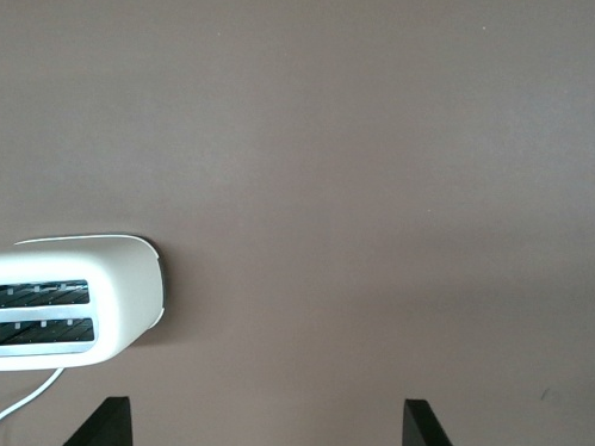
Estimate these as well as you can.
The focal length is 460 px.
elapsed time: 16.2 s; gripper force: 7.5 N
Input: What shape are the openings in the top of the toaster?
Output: They are long, narrow rectangular slots.
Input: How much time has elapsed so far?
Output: 16.2 seconds have elapsed.
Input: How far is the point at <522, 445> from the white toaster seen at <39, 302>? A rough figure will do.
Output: About 68 cm
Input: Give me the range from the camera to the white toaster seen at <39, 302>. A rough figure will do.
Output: About 52 cm
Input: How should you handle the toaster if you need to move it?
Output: Make sure it's unplugged and cool, then grip it gently by its outer sides and keep the cord from snagging.
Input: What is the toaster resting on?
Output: A plain brownish-grey surface.
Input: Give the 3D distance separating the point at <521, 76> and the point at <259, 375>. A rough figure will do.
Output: About 54 cm
